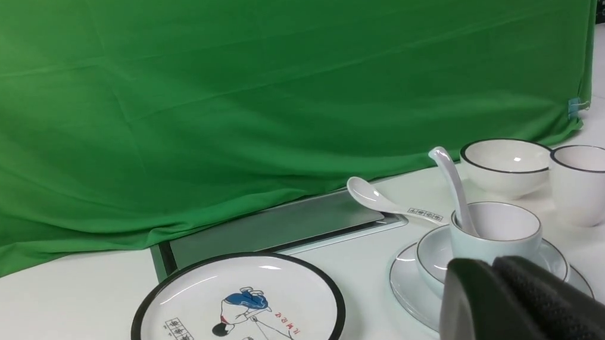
**Question:** From this vantage point, how far off is the spot at (x=243, y=247)? Tell me briefly.
**Answer:** The spot at (x=243, y=247) is at a depth of 61.3 centimeters.

**Question:** From this vantage point, how far off is the spot at (x=392, y=149)? Tell me briefly.
**Answer:** The spot at (x=392, y=149) is at a depth of 75.9 centimeters.

**Question:** From this vantage point, how far off is the spot at (x=364, y=301)? Tell me briefly.
**Answer:** The spot at (x=364, y=301) is at a depth of 52.1 centimeters.

